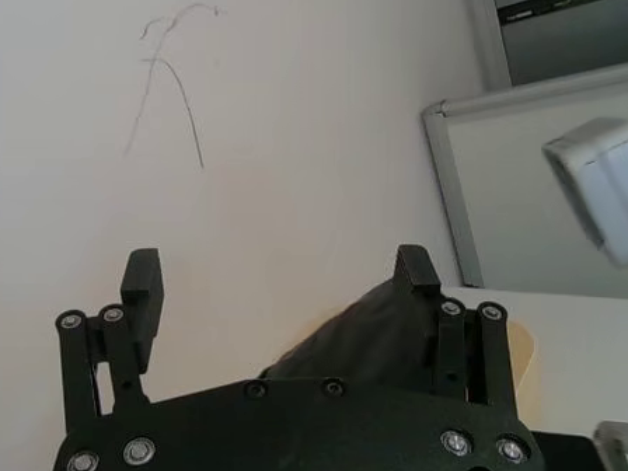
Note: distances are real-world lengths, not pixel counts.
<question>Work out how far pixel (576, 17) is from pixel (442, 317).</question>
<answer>62.5 inches</answer>
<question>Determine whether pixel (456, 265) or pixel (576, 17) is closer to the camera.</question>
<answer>pixel (456, 265)</answer>
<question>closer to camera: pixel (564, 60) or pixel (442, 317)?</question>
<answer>pixel (442, 317)</answer>
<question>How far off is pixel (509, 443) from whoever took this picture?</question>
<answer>4.7 inches</answer>
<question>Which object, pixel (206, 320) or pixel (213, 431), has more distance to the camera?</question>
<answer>pixel (206, 320)</answer>
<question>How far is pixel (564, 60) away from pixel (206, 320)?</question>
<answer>54.3 inches</answer>
